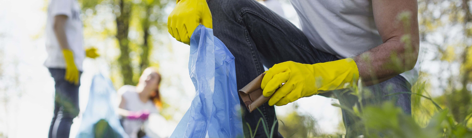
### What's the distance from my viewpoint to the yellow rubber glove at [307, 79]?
45.8 cm

